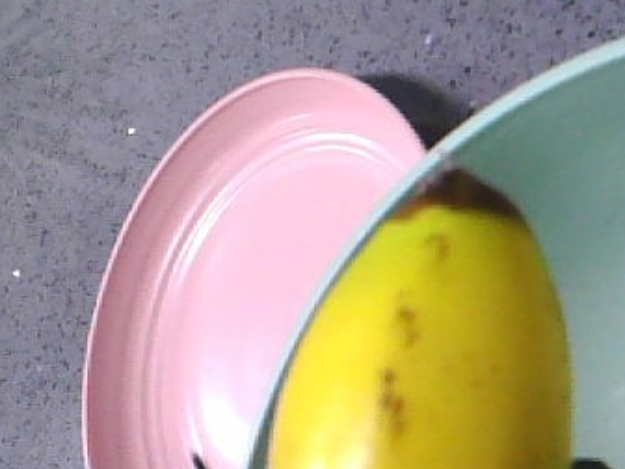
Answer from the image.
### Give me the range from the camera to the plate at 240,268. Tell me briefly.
It's roughly 36.9 cm from the lens.

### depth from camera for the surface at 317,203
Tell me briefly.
The depth is 34.3 cm.

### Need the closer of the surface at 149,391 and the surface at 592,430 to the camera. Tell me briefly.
The surface at 592,430 is nearer the lens.

